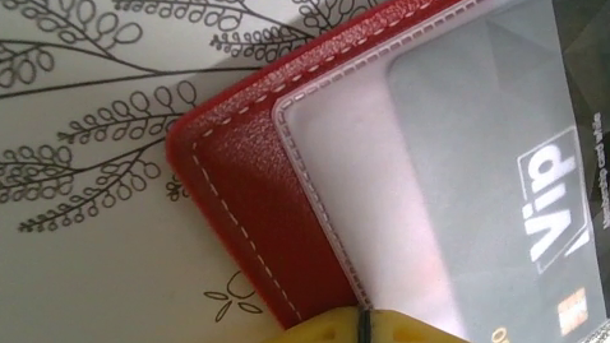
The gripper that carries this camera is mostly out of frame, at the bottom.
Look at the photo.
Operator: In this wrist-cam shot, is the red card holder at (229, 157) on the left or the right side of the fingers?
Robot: left
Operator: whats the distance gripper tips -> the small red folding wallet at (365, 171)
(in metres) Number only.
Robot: 0.033
